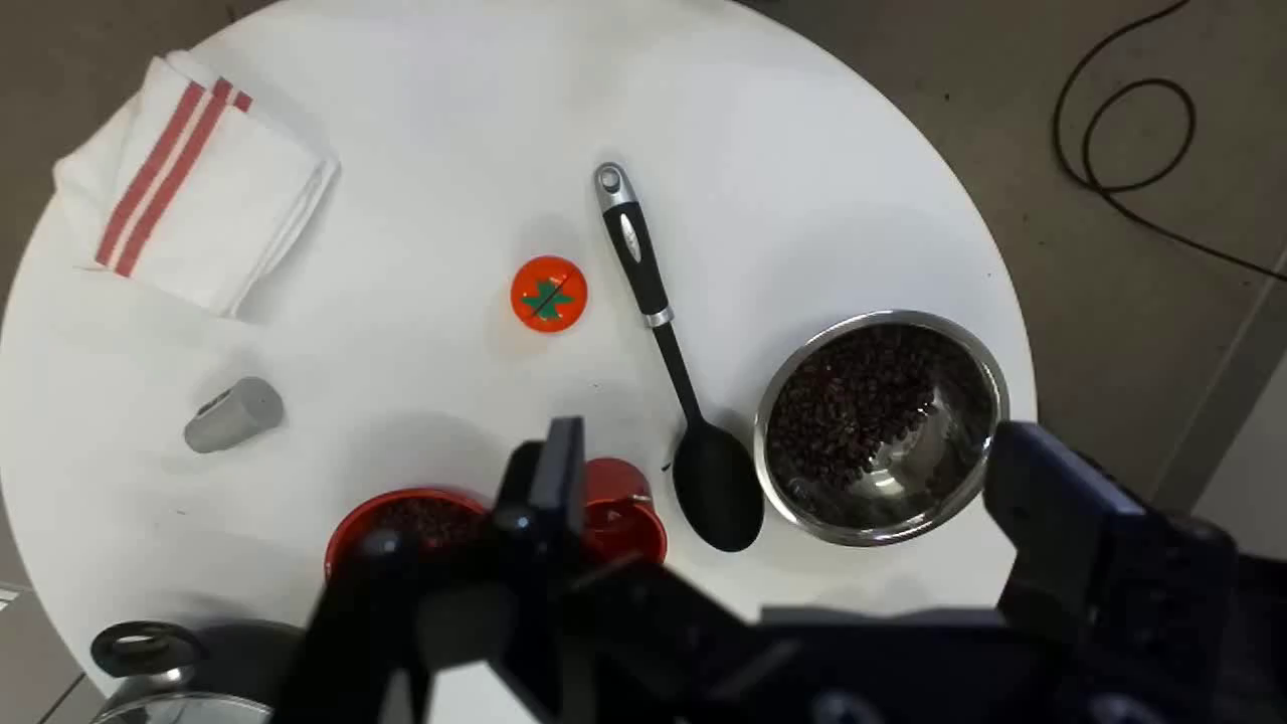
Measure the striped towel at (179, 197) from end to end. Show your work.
Real size ~ 15.0 cm
Endpoints: (120, 275), (254, 99)
Apparent size = sqrt((254 - 120)**2 + (275 - 99)**2) = 221 px
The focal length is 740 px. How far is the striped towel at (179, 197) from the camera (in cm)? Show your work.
Depth = focal length * real size / apparent size = 740 * 15.0 / 221 = 50.2 cm
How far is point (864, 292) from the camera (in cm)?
61.0
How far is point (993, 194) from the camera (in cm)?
141.1
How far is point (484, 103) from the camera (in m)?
0.543
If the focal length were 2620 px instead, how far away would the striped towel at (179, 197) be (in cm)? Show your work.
Depth = focal length * real size / apparent size = 2620 * 15.0 / 221 = 177.8 cm
